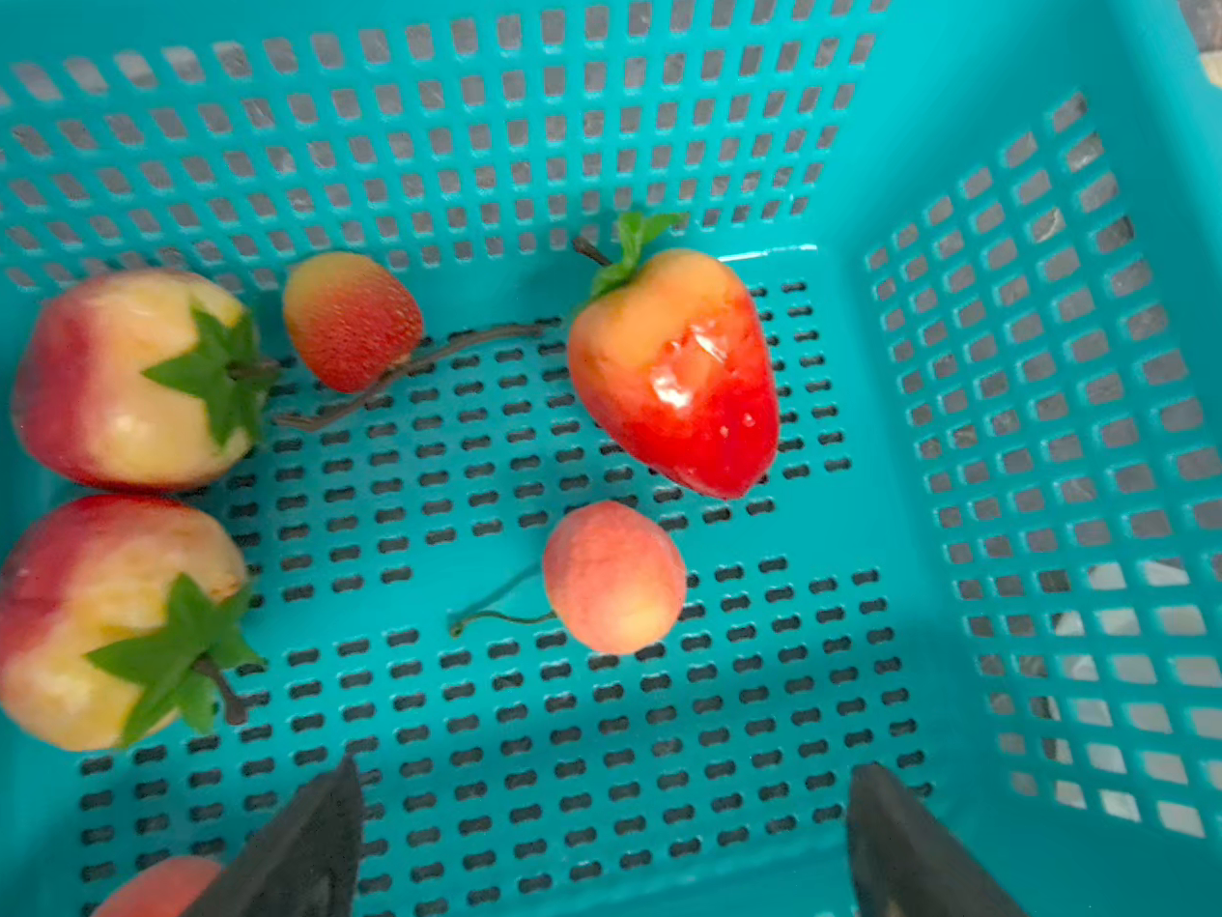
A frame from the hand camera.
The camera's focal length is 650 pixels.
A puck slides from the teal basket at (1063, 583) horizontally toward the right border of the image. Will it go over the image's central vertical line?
No
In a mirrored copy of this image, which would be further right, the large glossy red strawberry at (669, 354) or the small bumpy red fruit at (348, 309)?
The small bumpy red fruit
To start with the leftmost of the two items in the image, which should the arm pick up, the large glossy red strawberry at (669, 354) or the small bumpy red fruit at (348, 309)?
The small bumpy red fruit
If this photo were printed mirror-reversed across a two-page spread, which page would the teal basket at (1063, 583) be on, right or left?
Left
